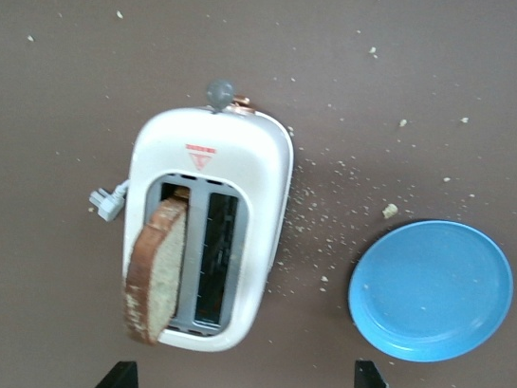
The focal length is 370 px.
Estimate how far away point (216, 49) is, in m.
0.416
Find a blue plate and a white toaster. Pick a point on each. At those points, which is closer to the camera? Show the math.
Blue plate: pixel (431, 290), depth ≈ 47.7 cm
White toaster: pixel (259, 188), depth ≈ 29.7 cm
Compare the depths: 29.7 < 47.7
Closer: white toaster
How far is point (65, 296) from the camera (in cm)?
53.9
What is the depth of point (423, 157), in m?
0.432
